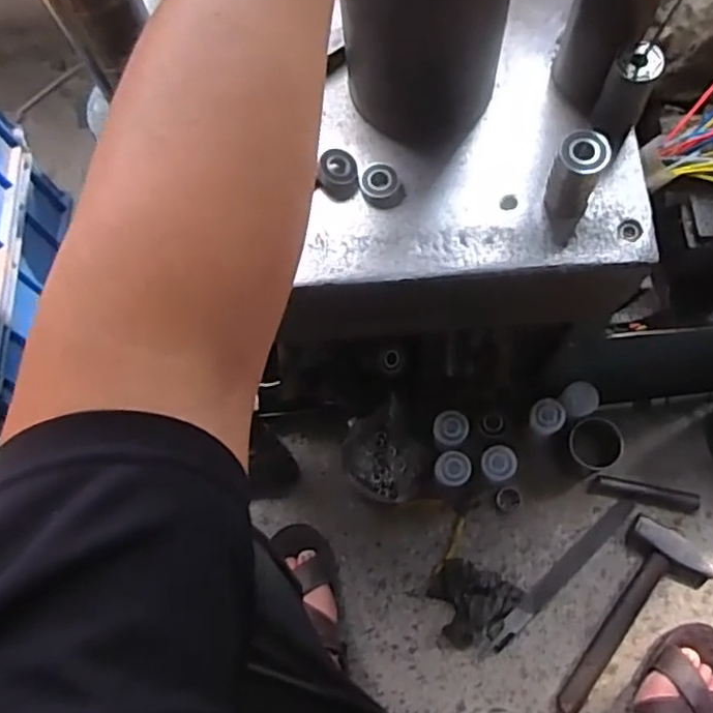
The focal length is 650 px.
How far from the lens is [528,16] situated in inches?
24.42

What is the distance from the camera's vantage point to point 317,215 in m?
0.568

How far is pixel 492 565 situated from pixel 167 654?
2.414 feet

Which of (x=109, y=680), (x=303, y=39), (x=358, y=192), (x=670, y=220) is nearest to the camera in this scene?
(x=109, y=680)

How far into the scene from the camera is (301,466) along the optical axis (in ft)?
3.065

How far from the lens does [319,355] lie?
886 millimetres

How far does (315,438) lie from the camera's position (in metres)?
0.943

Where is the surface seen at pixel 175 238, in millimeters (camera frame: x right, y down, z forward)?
(-62, -40, 228)

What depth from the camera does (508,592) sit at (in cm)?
85.2

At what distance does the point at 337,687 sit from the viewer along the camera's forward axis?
53.1 cm

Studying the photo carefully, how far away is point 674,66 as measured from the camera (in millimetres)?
680

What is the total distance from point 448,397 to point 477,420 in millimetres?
55

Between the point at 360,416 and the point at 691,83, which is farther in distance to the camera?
the point at 360,416

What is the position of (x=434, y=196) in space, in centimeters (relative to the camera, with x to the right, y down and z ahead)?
(6.7, -13.7, 56.3)

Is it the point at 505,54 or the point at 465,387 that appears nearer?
the point at 505,54

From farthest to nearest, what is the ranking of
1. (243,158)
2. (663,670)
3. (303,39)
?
(663,670) > (303,39) > (243,158)

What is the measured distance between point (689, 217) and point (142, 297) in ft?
1.936

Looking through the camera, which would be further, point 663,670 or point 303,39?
point 663,670

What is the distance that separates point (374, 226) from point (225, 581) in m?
0.385

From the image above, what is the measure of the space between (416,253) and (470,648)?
1.861 ft

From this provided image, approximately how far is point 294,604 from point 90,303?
375 millimetres

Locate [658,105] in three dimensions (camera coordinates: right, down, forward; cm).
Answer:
(33.0, -27.4, 70.8)

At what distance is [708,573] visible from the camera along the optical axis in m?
0.828
